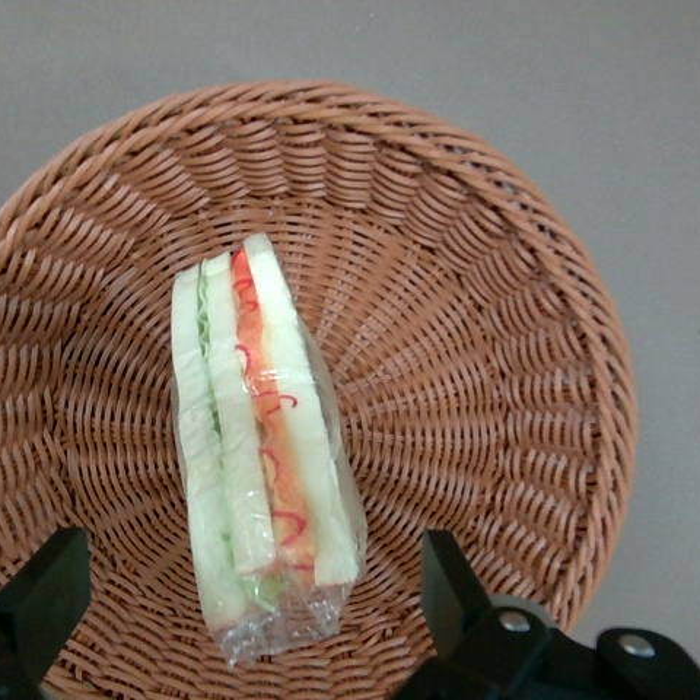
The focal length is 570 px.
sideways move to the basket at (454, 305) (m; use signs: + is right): 0.085
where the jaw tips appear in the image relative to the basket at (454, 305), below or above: below
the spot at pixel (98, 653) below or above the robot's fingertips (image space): below
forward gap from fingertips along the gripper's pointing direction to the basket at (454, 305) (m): 0.114
